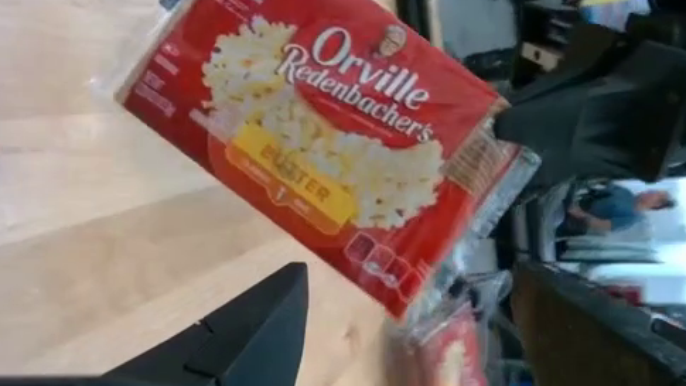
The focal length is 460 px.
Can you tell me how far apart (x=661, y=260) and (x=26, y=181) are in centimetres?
367.1

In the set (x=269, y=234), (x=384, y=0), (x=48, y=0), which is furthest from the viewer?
(x=384, y=0)

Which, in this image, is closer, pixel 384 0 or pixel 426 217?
pixel 426 217

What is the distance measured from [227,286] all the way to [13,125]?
139 mm

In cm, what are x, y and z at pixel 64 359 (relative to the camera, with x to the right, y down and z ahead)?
(-11.6, 7.0, 19.4)

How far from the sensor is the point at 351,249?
185mm

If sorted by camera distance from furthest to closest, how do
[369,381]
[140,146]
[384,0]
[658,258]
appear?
[658,258] > [384,0] > [369,381] > [140,146]

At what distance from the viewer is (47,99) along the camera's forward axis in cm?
19.6

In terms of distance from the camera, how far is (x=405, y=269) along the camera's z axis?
0.18 m

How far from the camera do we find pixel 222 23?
0.18 m

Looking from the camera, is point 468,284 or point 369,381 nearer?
point 369,381

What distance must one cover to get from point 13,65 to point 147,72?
0.176ft

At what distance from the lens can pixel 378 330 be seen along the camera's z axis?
0.46 meters

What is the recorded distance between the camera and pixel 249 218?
0.985 ft

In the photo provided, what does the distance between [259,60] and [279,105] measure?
0.062 ft

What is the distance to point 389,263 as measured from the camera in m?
0.18

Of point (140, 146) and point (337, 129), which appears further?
point (140, 146)

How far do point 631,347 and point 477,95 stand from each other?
13.9 centimetres

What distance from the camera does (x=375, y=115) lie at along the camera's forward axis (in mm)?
184

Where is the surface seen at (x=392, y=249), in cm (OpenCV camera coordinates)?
(2.0, 2.3, 18.5)

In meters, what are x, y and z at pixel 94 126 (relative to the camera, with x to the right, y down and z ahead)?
(-0.112, -0.030, 0.213)

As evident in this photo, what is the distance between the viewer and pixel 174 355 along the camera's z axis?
0.06 metres

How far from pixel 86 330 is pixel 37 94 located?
10.2 cm
